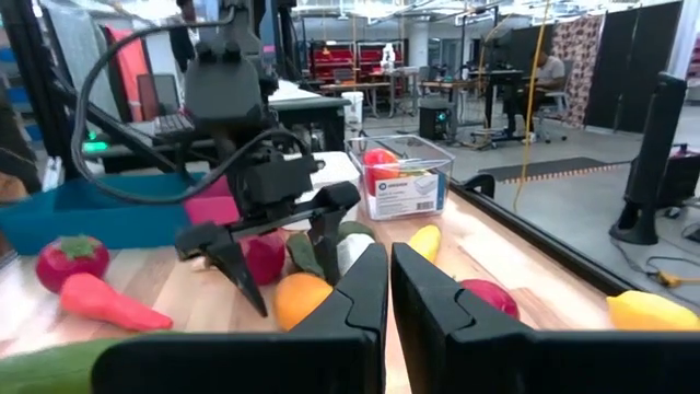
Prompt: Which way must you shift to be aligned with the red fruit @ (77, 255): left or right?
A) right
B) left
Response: B

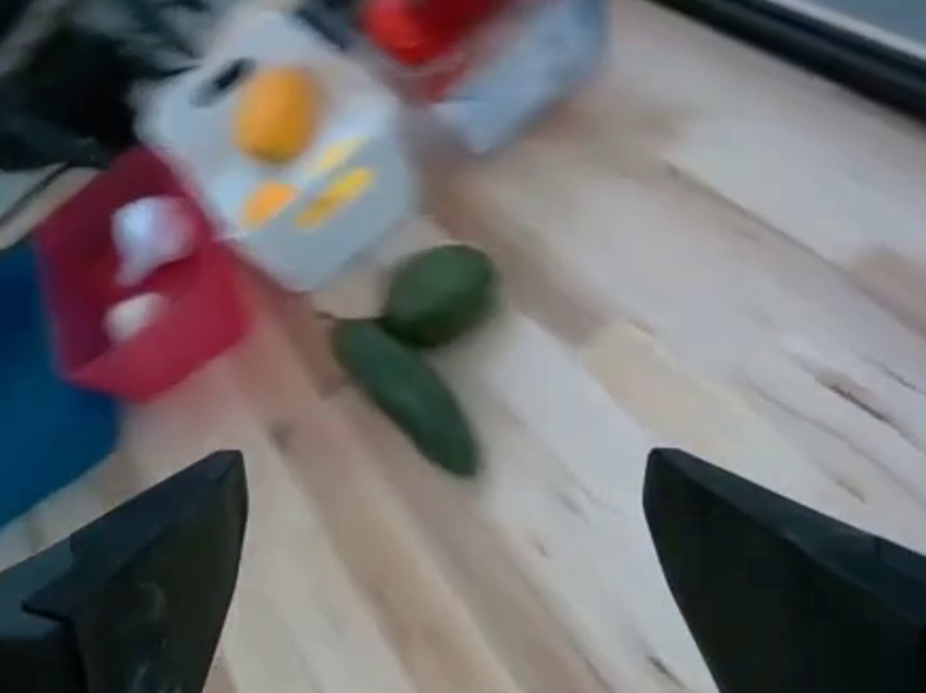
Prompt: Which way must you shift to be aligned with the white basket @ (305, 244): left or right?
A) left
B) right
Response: A

